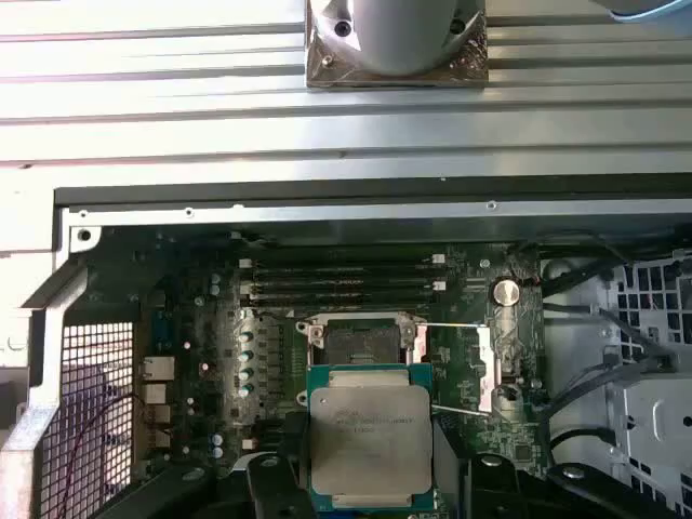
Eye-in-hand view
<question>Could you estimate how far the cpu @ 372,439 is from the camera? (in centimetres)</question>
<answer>15.2 cm</answer>
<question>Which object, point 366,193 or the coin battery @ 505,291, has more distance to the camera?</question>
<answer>The coin battery @ 505,291</answer>
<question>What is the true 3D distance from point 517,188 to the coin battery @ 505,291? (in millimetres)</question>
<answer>157 mm</answer>
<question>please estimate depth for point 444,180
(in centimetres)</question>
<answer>19.4 cm</answer>
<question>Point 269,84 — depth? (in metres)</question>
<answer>0.378 m</answer>
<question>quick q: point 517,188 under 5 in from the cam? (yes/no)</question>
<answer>No</answer>
